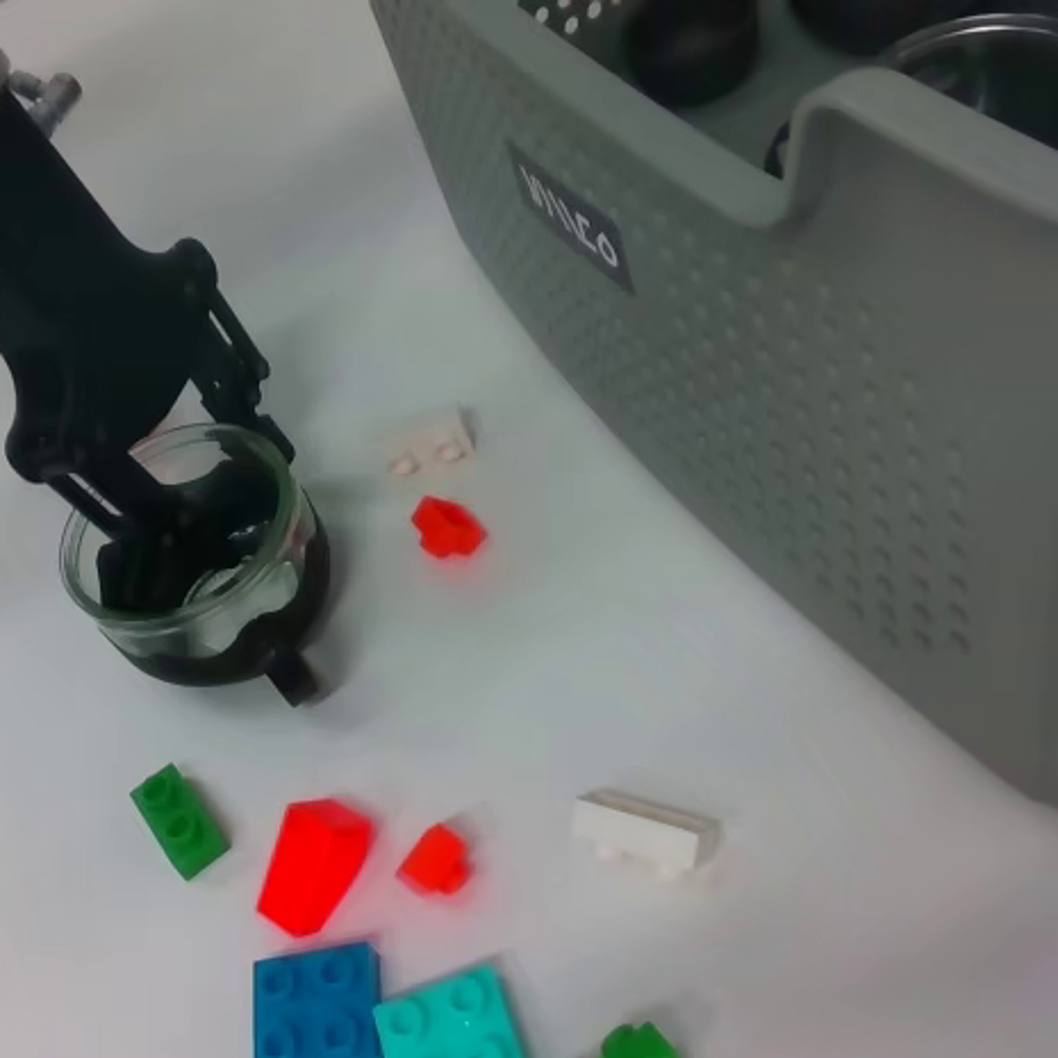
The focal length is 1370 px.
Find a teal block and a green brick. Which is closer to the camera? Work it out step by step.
Teal block: pixel (449, 1034), depth: about 32.9 cm
Green brick: pixel (164, 797), depth: about 39.7 cm
Compare the depths: 32.9 < 39.7
Closer to the camera: teal block
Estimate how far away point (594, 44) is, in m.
0.51
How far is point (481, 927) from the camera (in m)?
0.35
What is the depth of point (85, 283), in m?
0.36
